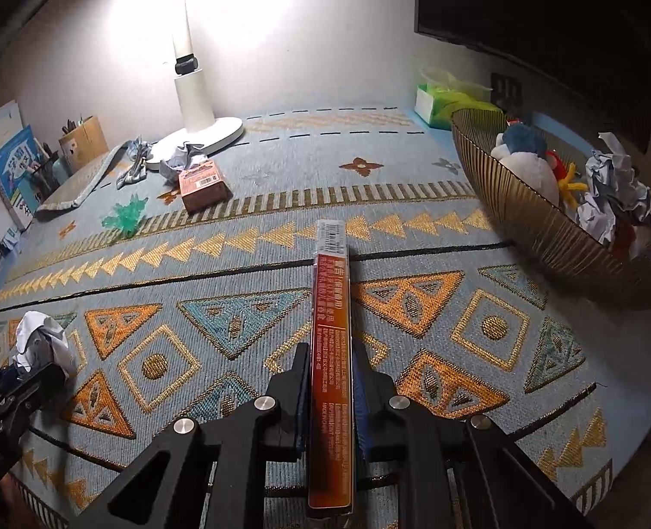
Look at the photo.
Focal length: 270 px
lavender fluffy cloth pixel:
not visible
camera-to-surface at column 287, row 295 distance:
15.4 centimeters
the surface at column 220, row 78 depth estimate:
34.9 centimeters
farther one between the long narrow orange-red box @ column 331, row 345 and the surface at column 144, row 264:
the surface at column 144, row 264
